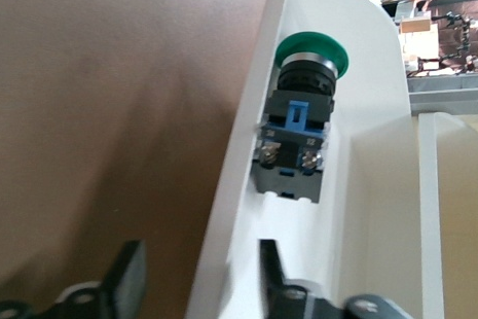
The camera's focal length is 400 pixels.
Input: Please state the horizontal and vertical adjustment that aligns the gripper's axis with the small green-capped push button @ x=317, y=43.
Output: Right 2.3 inches, up 3.7 inches.
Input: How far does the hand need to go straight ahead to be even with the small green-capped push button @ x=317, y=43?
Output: Around 2.1 inches.
